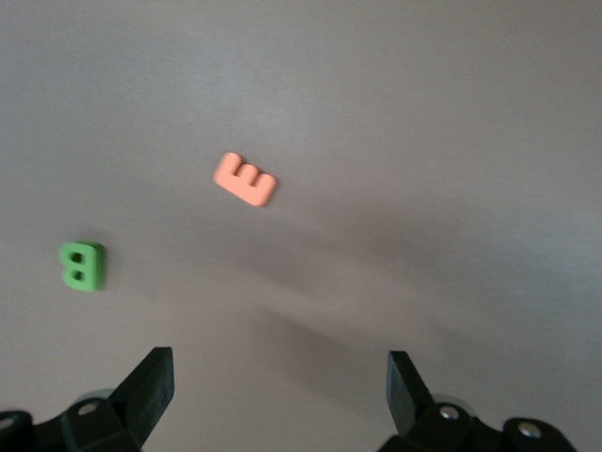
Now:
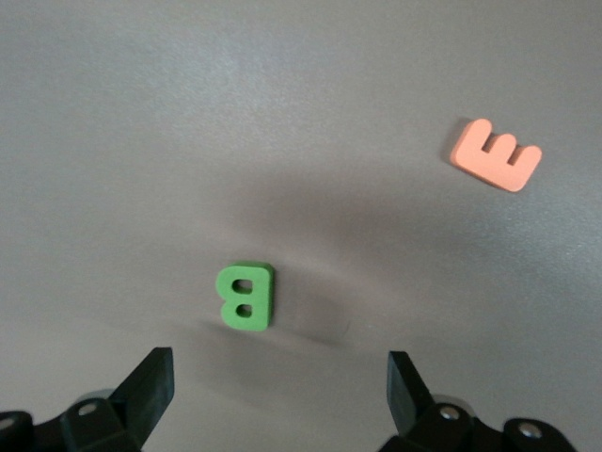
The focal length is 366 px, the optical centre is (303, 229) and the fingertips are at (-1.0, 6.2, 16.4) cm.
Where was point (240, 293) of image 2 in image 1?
[74, 262]
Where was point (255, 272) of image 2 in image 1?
[84, 248]
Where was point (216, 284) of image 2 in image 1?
[58, 255]
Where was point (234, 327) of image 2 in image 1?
[73, 287]
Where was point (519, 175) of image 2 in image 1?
[259, 194]
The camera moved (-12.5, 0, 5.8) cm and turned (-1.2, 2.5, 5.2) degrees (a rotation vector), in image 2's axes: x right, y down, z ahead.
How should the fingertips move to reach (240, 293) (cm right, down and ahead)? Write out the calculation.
In image 1: (74, 262)
Lens distortion: small
Without the rotation = (74, 262) rotated by (1.2, -2.5, -5.2) degrees = (55, 277)
Parallax in x = 55 - 240 = -185 px
Pixels from centre = 55 - 303 = -248 px
Depth = (focal length * move right - pixels from centre * move ahead) / parallax = (366 * (-12.5) - (-248) * 5.8) / (-185) = (-4575 - (-1438.4)) / (-185) = -3136.6 / (-185) = 17.0 cm
Right of the camera = (x - centre x) * depth / focal length = (240 - 303) * 17.0 / 366 = -2.9 cm
Down from the camera = (y - centre y) * depth / focal length = (293 - 229) * 17.0 / 366 = 3.0 cm
From the fingertips = (right, down, depth) - fingertips = (-2.9, 3.0, 17.0) - (-1.0, 6.2, 16.4) = (-1.9, -3.2, 0.6) cm
Would the fingertips close on that exact spot? no
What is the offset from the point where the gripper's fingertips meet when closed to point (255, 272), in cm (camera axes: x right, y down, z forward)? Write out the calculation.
In image 1: (84, 248)
Lens distortion: small
Without the rotation = (84, 248) rotated by (1.2, -2.5, -5.2) degrees = (64, 262)
Parallax in x = 64 - 255 = -191 px
Pixels from centre = 64 - 303 = -239 px
Depth = (focal length * move right - pixels from centre * move ahead) / parallax = (366 * (-12.5) - (-239) * 5.8) / (-191) = (-4575 - (-1386.2)) / (-191) = -3188.8 / (-191) = 16.7 cm
Right of the camera = (x - centre x) * depth / focal length = (255 - 303) * 16.7 / 366 = -2.2 cm
Down from the camera = (y - centre y) * depth / focal length = (272 - 229) * 16.7 / 366 = 2.0 cm
From the fingertips = (right, down, depth) - fingertips = (-2.2, 2.0, 16.7) - (-1.0, 6.2, 16.4) = (-1.2, -4.2, 0.3) cm
Would the fingertips close on that exact spot? no
